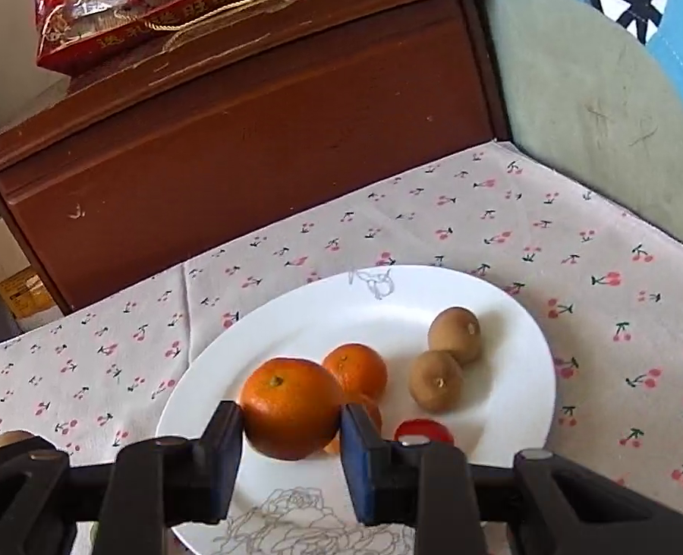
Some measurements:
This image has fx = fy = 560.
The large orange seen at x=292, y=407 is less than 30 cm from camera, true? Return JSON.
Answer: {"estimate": true}
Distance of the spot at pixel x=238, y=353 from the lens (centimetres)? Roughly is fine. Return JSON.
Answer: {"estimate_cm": 33}
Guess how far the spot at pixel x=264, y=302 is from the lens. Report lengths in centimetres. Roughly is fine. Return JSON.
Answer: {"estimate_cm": 37}
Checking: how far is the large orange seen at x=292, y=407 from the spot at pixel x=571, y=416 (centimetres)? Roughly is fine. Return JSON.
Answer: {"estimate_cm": 15}
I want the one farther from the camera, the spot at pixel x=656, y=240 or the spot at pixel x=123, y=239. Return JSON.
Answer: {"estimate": "spot at pixel x=123, y=239"}
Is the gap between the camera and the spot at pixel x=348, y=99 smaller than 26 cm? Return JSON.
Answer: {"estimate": false}
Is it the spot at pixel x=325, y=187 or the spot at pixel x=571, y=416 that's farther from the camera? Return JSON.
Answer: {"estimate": "spot at pixel x=325, y=187"}
